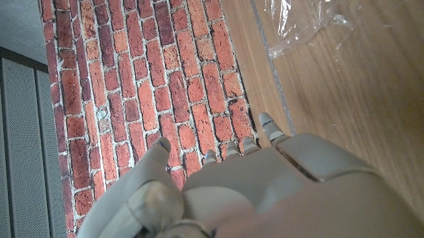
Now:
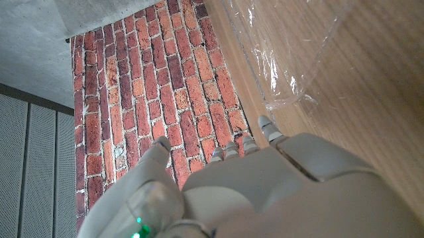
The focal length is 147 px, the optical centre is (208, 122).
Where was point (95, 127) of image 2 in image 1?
[74, 86]
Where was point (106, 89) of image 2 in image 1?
[83, 42]
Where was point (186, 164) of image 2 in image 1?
[175, 130]
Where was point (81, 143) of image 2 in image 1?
[59, 103]
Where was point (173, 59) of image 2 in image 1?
[161, 7]
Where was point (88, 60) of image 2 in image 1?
[58, 3]
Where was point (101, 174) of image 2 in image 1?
[83, 137]
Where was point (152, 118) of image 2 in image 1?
[137, 79]
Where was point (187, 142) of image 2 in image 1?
[176, 107]
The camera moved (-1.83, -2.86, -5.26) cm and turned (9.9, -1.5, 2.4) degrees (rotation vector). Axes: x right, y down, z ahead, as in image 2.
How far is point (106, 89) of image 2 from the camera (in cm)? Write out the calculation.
Match in image 1: (83, 42)
Lens distortion: small, but non-square pixels can throw off triangulation
Depth by eye ≈ 77.1 cm
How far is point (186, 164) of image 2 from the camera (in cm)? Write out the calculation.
Match in image 1: (175, 130)
Lens distortion: small
With the camera's turn undone = (175, 130) rotated by (-9.9, 1.5, -2.4) degrees = (179, 157)
Shift in x = 179 - 186 = -7 px, too small to triangulate
Depth by eye ≈ 60.1 cm
